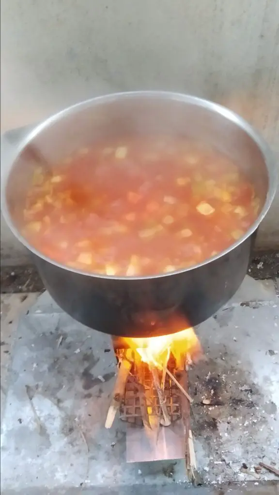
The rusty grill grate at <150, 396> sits 1.3 m from the camera.
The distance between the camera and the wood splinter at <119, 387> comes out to 1.3 m.
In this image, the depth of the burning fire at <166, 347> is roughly 1.3 m.
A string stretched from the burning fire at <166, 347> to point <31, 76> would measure 0.6 m.
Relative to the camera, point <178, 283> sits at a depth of 1.1 m.
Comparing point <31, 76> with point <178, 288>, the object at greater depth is point <31, 76>.
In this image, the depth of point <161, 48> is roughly 1.4 m.
